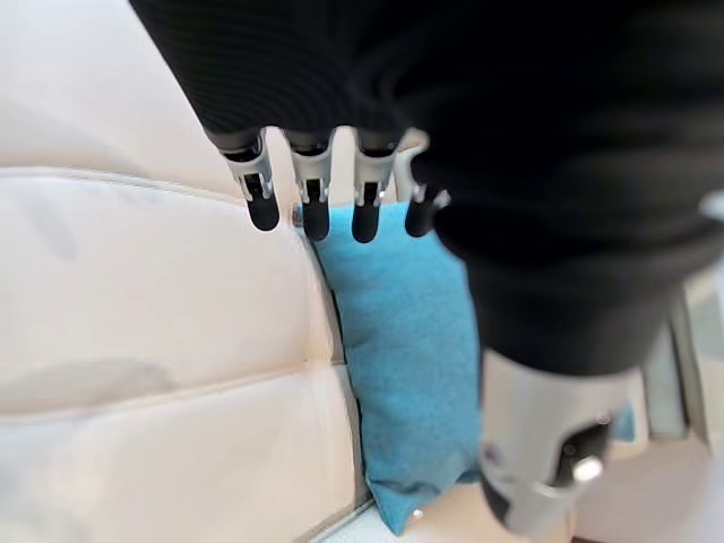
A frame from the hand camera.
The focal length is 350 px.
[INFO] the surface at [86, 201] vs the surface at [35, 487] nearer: surface at [35, 487]
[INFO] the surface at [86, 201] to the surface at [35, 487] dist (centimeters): 20.3
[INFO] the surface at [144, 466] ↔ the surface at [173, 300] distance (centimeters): 13.2
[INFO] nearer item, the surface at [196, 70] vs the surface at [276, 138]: surface at [196, 70]
